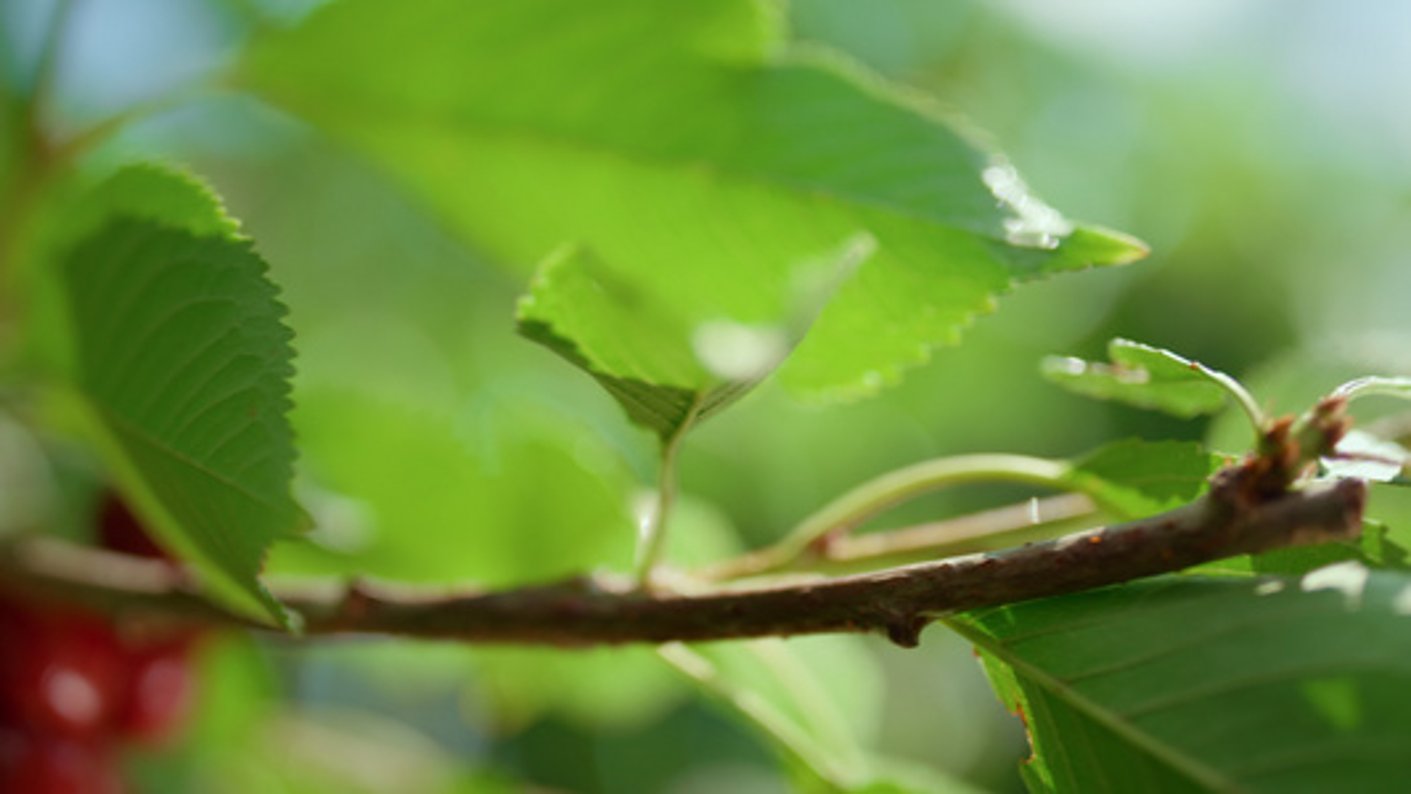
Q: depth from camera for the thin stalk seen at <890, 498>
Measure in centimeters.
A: Depth: 23.3 centimeters.
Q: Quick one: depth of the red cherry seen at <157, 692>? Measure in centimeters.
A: Estimated at 33.0 centimeters.
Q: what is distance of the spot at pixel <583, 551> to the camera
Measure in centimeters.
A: Its depth is about 29.0 centimeters.
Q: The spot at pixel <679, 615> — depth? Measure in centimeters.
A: Looks like 20.2 centimeters.
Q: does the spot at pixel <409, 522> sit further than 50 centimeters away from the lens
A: No
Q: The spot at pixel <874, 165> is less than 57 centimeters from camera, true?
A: Yes
